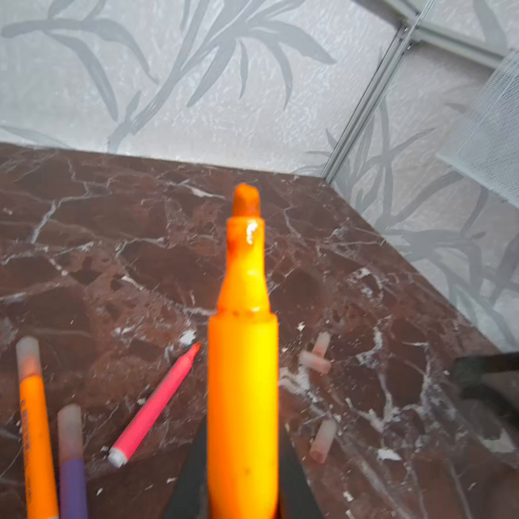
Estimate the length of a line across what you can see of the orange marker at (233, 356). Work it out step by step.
Real span ≈ 1.4 cm
Edge pixels: (208, 356), (277, 356)
Span in the image = 277 - 208 = 69 px
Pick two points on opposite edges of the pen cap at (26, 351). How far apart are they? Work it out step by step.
Real span ≈ 3.2 cm
Edge pixels: (25, 336), (30, 376)
Span in the image = sqrt((30 - 25)^2 + (376 - 336)^2) = 40 px
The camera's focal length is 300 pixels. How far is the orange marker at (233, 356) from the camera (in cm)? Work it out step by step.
Distance = focal length * real span / span in the image = 300 * 1.4 / 69 = 6.1 cm
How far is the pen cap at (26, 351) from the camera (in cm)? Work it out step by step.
Distance = focal length * real span / span in the image = 300 * 3.2 / 40 = 24.0 cm
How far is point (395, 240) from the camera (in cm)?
76.9
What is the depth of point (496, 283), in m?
0.611
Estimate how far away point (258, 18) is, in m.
0.542
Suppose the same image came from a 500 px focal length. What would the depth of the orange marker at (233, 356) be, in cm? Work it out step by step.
Distance = focal length * real span / span in the image = 500 * 1.4 / 69 = 10.1 cm
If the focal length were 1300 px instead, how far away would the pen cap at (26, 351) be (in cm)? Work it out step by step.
Distance = focal length * real span / span in the image = 1300 * 3.2 / 40 = 104.0 cm
